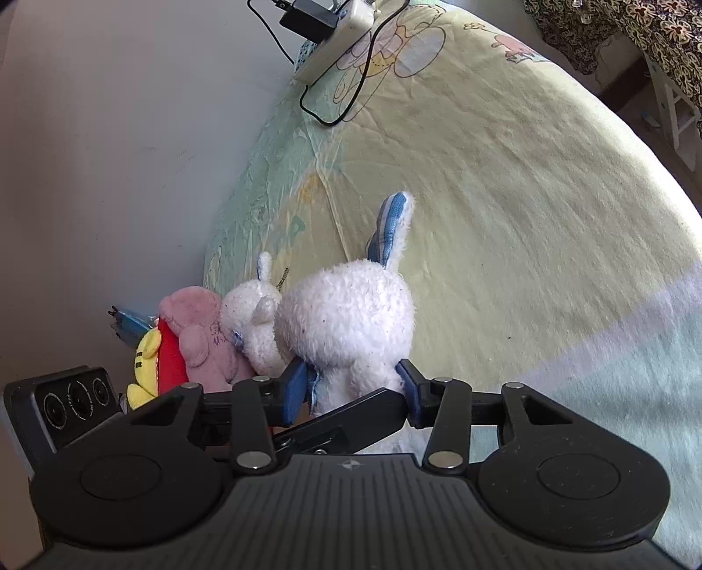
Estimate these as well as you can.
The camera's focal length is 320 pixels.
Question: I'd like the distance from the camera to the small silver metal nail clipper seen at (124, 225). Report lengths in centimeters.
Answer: I don't see any small silver metal nail clipper in this image.

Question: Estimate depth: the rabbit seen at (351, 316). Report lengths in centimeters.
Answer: It's 12.3 centimeters away.

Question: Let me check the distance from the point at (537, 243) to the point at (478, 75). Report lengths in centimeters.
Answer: 13.1 centimeters

